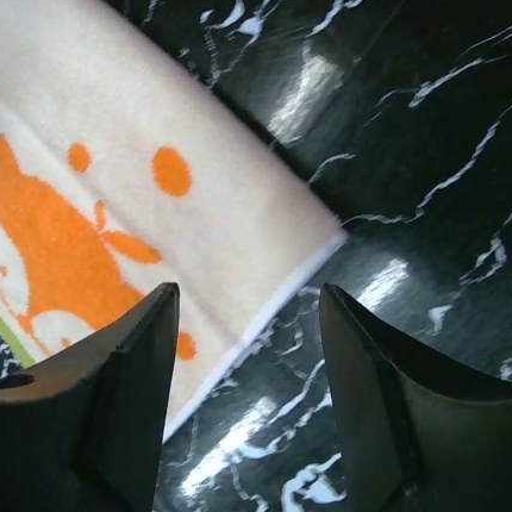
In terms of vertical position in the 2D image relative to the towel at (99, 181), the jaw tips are further down.
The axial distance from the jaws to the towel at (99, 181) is 10 cm.
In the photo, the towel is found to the left of the gripper.
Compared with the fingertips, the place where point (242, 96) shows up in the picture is higher.
